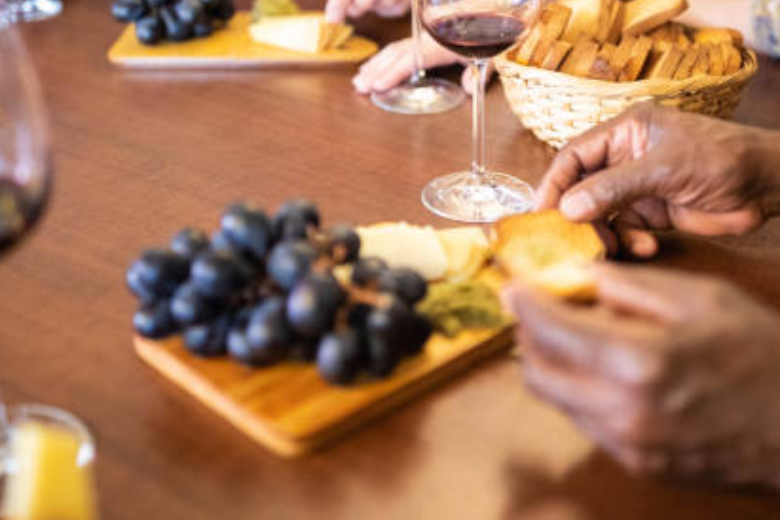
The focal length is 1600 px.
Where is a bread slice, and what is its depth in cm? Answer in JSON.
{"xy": [549, 253], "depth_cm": 97.1}
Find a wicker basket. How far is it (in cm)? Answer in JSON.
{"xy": [610, 99], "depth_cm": 109.8}
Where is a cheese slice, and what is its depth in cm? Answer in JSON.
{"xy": [405, 247], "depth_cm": 95.6}
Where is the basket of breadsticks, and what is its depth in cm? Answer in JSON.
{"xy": [619, 61], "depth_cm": 114.0}
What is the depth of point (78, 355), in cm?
91.1
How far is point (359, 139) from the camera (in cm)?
118.6
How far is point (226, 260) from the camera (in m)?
0.86
